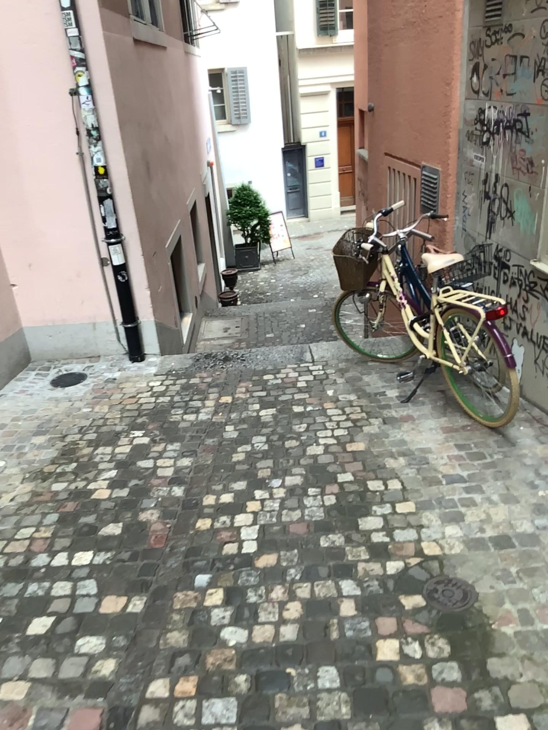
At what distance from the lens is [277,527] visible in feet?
8.79

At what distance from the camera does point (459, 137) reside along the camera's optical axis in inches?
161

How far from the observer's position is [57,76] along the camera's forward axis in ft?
13.6

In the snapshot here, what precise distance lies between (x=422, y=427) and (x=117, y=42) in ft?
11.6

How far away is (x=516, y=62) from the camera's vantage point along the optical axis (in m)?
3.35

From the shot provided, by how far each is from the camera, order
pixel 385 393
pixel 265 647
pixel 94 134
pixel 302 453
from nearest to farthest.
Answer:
pixel 265 647, pixel 302 453, pixel 385 393, pixel 94 134

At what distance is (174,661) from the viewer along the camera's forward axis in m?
2.03

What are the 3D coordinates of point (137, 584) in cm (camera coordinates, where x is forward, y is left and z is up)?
(240, 54, -90)

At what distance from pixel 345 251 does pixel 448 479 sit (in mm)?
1975

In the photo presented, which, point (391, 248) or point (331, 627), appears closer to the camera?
point (331, 627)

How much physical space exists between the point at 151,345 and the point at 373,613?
10.8 feet

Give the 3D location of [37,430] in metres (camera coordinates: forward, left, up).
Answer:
(3.81, 1.48, -0.46)

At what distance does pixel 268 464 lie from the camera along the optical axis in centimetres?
321

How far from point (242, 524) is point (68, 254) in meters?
2.88

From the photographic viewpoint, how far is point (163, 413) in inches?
156

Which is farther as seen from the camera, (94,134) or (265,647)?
(94,134)

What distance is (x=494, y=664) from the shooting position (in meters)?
1.88

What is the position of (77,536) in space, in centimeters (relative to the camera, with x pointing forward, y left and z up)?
(272, 88, -81)

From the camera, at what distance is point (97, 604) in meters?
2.30

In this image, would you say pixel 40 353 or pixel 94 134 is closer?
pixel 94 134

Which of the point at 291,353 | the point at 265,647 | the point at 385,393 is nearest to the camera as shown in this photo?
the point at 265,647

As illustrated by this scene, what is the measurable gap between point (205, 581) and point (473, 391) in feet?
7.08

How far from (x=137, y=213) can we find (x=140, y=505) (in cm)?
253
